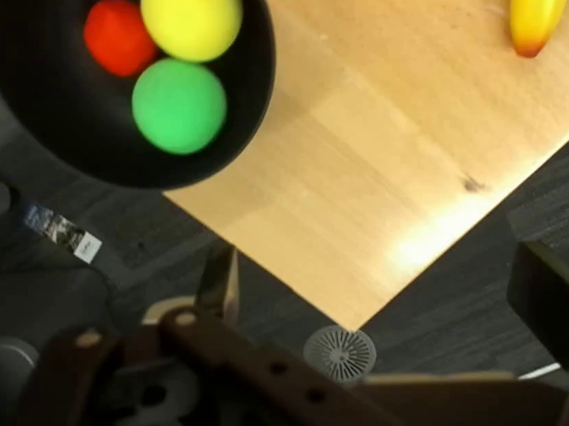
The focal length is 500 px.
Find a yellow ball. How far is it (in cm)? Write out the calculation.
Position in the image: (192, 27)
Edge pixels: (148, 31), (239, 31)
Span in pixels = 239 - 148 = 91 px
Actual span ~ 5.4 cm
Depth = focal length * actual span / span in pixels = 500 * 5.4 / 91 = 29.7 cm
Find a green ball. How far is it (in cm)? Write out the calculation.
Position in the image: (178, 106)
Edge pixels: (131, 97), (226, 118)
Span in pixels = sqrt((226 - 131)**2 + (118 - 97)**2) = 97 px
Actual span ~ 6.0 cm
Depth = focal length * actual span / span in pixels = 500 * 6.0 / 97 = 30.9 cm
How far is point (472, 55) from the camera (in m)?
0.337
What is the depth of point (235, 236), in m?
0.407
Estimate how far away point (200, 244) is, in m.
1.300
